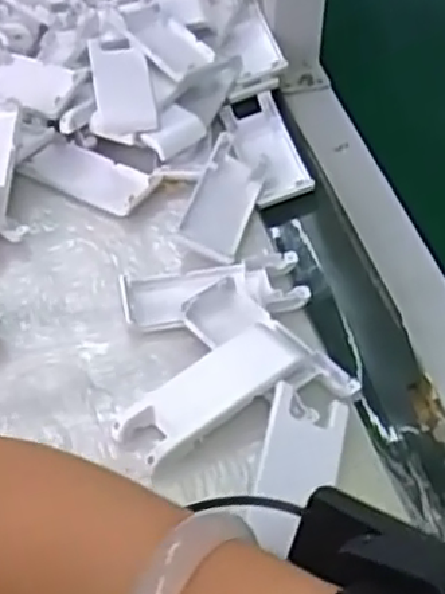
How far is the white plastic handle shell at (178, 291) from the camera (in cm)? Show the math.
Edges: (124, 315), (306, 286)
Physical span ≈ 10.6 cm
Span in the image = √((306 - 124)² + (315 - 286)²) = 184 px
Focal length ≈ 880 px
Depth = focal length × physical span / span in the image = 880 × 10.6 / 184 = 50.7 cm
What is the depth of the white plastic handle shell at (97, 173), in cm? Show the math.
Edges: (32, 154), (144, 200)
Physical span ≈ 7.9 cm
Span in the image = √((144 - 32)² + (200 - 154)²) = 121 px
Depth = focal length × physical span / span in the image = 880 × 7.9 / 121 = 57.5 cm
